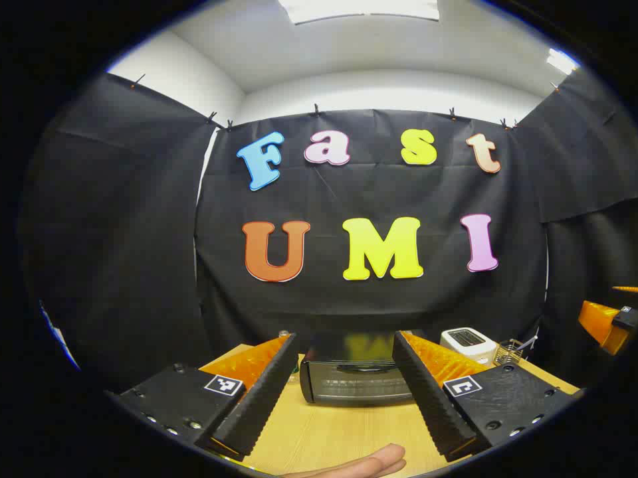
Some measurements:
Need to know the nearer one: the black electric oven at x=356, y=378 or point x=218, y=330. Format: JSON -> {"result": "black electric oven at x=356, y=378"}
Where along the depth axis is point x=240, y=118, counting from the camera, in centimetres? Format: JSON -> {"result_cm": 130.6}
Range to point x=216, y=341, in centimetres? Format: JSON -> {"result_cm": 84.8}
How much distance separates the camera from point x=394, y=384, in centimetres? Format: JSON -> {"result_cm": 34.1}
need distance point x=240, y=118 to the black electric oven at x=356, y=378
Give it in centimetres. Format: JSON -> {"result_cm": 182.1}
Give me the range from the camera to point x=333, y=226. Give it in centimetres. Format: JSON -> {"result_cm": 87.1}
